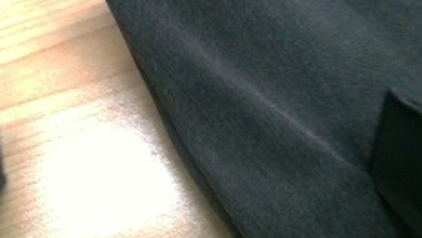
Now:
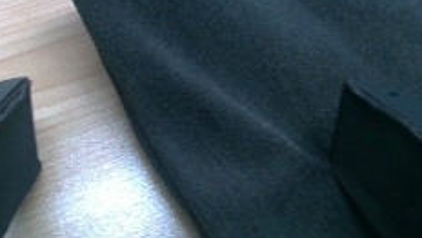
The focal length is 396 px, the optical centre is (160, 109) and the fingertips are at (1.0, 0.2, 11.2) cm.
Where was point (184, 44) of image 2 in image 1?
[221, 45]
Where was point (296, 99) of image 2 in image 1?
[336, 104]
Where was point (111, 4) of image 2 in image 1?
[146, 1]
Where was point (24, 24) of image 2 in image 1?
[45, 17]
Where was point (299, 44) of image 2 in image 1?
[340, 45]
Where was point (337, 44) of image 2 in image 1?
[380, 44]
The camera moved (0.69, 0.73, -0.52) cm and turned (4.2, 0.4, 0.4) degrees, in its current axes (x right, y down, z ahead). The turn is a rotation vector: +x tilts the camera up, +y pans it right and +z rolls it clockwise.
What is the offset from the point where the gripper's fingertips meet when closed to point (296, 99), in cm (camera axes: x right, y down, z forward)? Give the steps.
Match in image 1: (336, 104)
Lens distortion: small
Without the rotation = (336, 104) rotated by (-4.2, -0.4, -0.4) degrees = (333, 132)
Shift in x = 333 - 296 = 37 px
Pixels from centre = 333 - 160 = 173 px
Depth = (focal length * move right - pixels from centre * move ahead) / shift = (396 * 0.69 - 173 * (-0.52)) / 37 = (273.24 - (-89.96)) / 37 = 363.2 / 37 = 9.8 cm
Right of the camera = (x - centre x) * depth / focal length = (296 - 160) * 9.8 / 396 = 3.4 cm
Down from the camera = (y - centre y) * depth / focal length = (99 - 109) * 9.8 / 396 = -0.2 cm
Offset = (right, down, depth) - fingertips = (3.4, -0.2, 9.8) - (1.0, 0.2, 11.2) = (2.4, -0.4, -1.4) cm
Between the fingers? maybe
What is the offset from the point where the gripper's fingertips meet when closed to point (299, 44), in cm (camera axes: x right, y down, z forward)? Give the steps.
Match in image 1: (340, 45)
Lens distortion: small
Without the rotation = (340, 45) rotated by (-4.2, -0.4, -0.4) degrees = (335, 73)
Shift in x = 335 - 299 = 36 px
Pixels from centre = 335 - 160 = 175 px
Depth = (focal length * move right - pixels from centre * move ahead) / shift = (396 * 0.69 - 175 * (-0.52)) / 36 = (273.24 - (-91)) / 36 = 364.24 / 36 = 10.1 cm
Right of the camera = (x - centre x) * depth / focal length = (299 - 160) * 10.1 / 396 = 3.5 cm
Down from the camera = (y - centre y) * depth / focal length = (44 - 109) * 10.1 / 396 = -1.7 cm
Offset = (right, down, depth) - fingertips = (3.5, -1.7, 10.1) - (1.0, 0.2, 11.2) = (2.5, -1.9, -1.1) cm
Between the fingers? no
